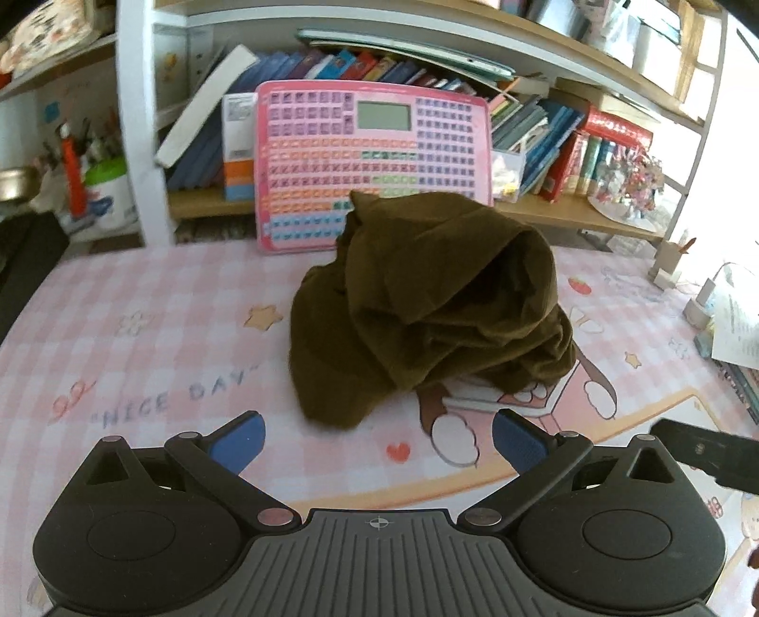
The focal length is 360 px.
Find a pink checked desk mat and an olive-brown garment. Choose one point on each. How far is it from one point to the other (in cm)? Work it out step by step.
Pink checked desk mat: at (143, 323), depth: about 29.5 cm
Olive-brown garment: at (427, 309), depth: about 20.9 cm
Offset in the image plane: about 26.3 cm
Depth offset = 29.5 - 20.9 = 8.6 cm
Straight-line distance = sqrt(offset in the image plane^2 + depth offset^2) = sqrt(26.3^2 + 8.6^2) = 27.7 cm
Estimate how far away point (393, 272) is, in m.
0.220
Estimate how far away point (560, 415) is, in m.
0.271
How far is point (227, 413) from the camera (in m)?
0.241
